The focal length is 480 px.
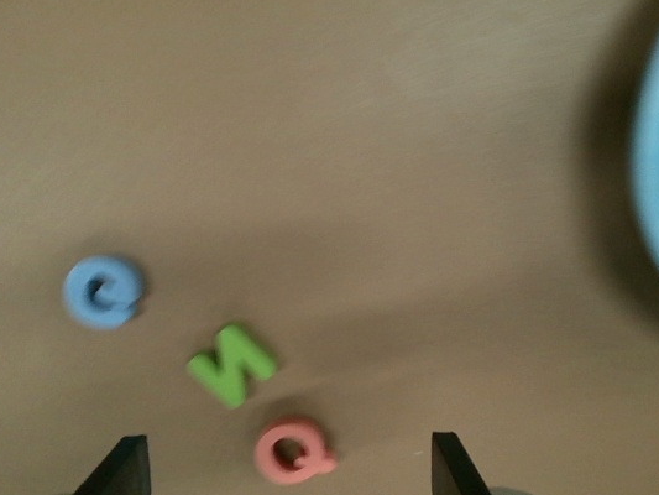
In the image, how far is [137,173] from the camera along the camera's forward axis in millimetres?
212

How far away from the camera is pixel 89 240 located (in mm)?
216

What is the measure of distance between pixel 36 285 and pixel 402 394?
0.593 ft

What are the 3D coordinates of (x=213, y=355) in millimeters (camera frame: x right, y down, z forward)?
(-55, 52, 225)

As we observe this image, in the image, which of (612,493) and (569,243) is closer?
(569,243)

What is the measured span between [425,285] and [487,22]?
115mm

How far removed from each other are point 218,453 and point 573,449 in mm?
178

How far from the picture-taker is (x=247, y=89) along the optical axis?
0.207 metres

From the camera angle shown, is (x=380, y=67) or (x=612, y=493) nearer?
(x=380, y=67)

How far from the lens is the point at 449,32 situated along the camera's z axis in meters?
0.205

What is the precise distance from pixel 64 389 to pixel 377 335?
154 mm

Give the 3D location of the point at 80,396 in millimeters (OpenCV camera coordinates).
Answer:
(-122, 73, 228)

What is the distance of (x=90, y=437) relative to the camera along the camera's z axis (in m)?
0.232

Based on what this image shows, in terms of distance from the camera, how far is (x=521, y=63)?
0.206m

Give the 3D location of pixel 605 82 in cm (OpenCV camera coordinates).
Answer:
(11.7, -7.0, 20.7)

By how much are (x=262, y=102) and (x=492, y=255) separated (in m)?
0.123

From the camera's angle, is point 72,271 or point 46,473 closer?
point 72,271

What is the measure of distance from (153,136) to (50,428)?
15.4cm

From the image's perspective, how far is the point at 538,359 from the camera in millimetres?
227

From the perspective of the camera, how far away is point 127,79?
206 mm

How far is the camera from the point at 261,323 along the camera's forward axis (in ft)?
0.733
